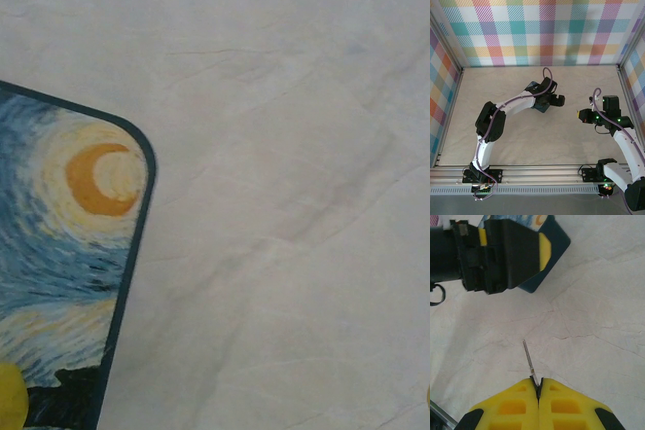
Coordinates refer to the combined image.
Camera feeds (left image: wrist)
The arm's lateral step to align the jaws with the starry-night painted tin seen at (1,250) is 9.0 centimetres to the left.
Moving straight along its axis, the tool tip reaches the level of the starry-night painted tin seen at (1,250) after 7.5 centimetres.
